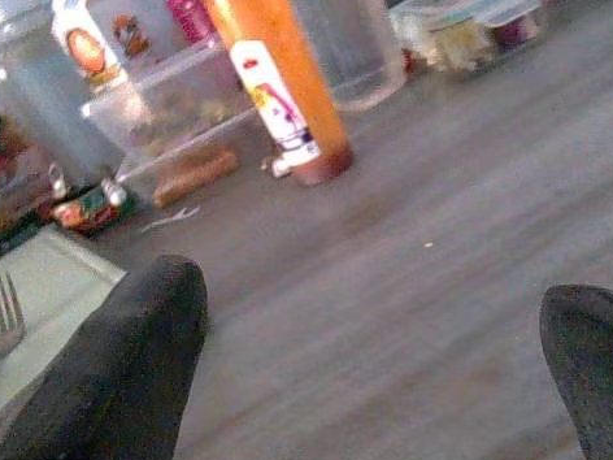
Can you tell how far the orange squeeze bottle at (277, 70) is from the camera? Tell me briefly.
37.7 cm.

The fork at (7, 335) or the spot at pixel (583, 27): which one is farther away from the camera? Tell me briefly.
Probably the spot at pixel (583, 27).

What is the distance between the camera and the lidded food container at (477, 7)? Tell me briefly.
The camera is 43.9 cm from the lidded food container at (477, 7).

